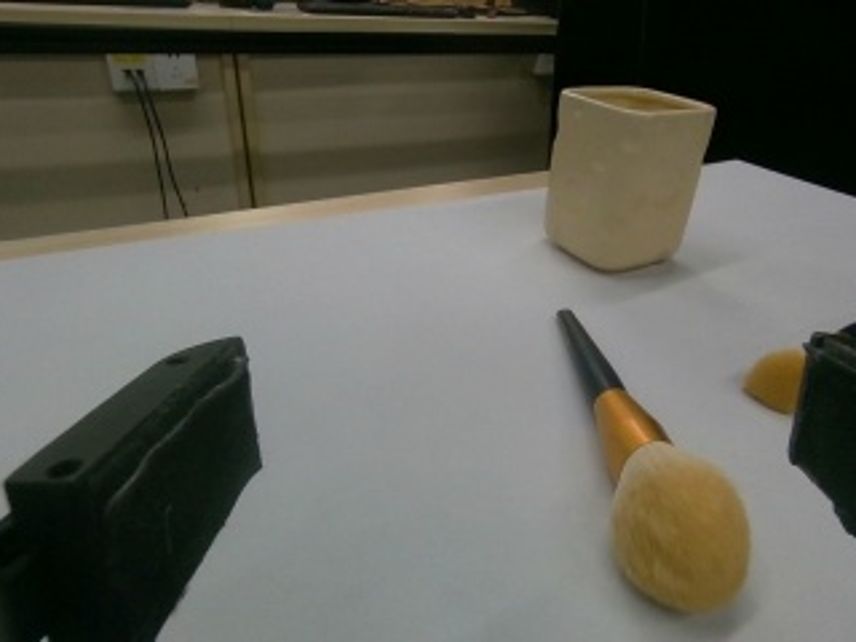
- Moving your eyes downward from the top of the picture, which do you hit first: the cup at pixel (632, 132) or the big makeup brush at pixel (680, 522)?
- the cup
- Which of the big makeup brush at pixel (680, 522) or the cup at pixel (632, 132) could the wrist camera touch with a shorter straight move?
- the big makeup brush
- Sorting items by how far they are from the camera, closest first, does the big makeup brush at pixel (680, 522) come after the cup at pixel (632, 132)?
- no
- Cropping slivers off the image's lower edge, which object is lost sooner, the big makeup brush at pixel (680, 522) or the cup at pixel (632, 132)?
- the big makeup brush
